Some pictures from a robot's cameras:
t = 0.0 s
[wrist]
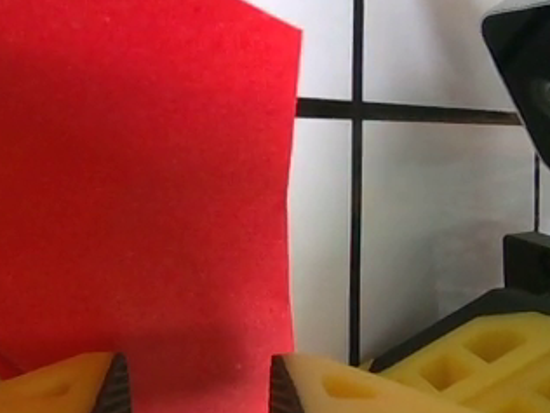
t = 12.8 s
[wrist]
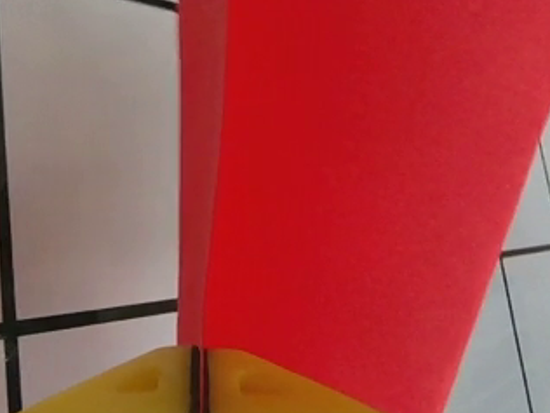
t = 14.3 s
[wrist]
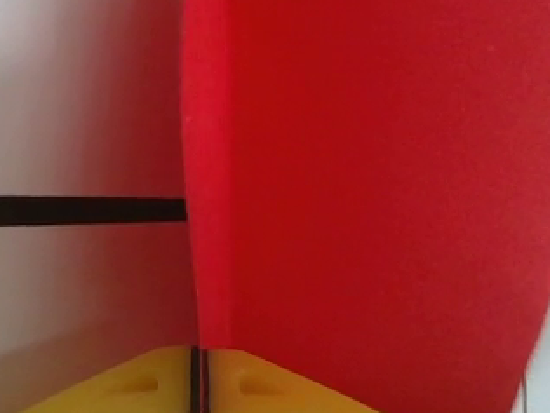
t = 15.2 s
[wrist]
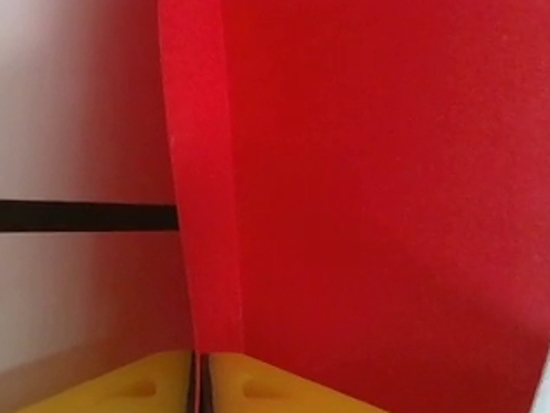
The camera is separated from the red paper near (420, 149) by 10 cm.
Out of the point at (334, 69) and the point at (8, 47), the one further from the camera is the point at (334, 69).
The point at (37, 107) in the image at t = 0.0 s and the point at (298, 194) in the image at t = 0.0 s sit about 6 cm from each other.
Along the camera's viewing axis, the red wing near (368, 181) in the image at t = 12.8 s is 11 cm out.
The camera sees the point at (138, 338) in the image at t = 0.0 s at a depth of 10 cm.
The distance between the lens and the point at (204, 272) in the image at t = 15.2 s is 10 cm.
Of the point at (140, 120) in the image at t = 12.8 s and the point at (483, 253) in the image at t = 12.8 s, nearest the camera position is the point at (483, 253) in the image at t = 12.8 s.
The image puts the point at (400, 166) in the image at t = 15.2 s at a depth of 11 cm.
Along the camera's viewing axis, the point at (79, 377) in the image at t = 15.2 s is 9 cm out.
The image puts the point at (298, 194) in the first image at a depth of 14 cm.
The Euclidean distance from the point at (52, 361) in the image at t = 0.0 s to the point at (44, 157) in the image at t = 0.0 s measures 3 cm.
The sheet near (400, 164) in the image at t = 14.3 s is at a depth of 10 cm.
